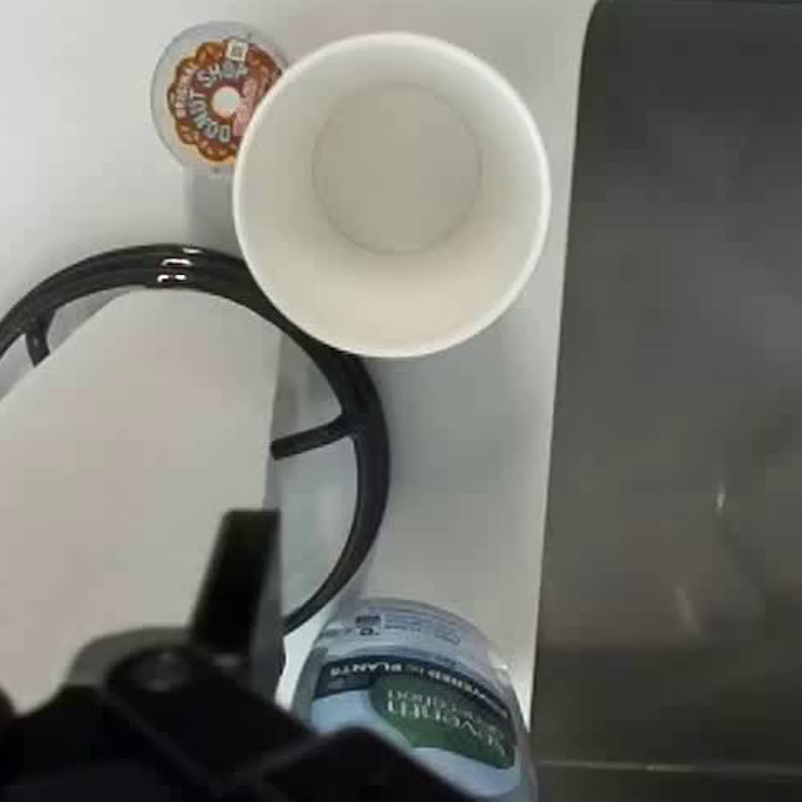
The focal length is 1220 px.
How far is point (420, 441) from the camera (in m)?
0.48
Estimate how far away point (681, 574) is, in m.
0.70
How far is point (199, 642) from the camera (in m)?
0.12
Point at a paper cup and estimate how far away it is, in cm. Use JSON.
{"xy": [393, 198], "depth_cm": 44.8}
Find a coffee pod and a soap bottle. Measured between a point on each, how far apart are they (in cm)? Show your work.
Coffee pod: pixel (214, 96), depth ~ 40.1 cm
Soap bottle: pixel (420, 711), depth ~ 40.6 cm
Gap in the image plane ~ 21.5 cm
Depth gap = 40.6 - 40.1 = 0.5 cm
Total distance = sqrt(gap in the image plane**2 + depth gap**2) = sqrt(21.5**2 + 0.5**2) = 21.5 cm
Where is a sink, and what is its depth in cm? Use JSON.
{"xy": [797, 247], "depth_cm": 63.1}
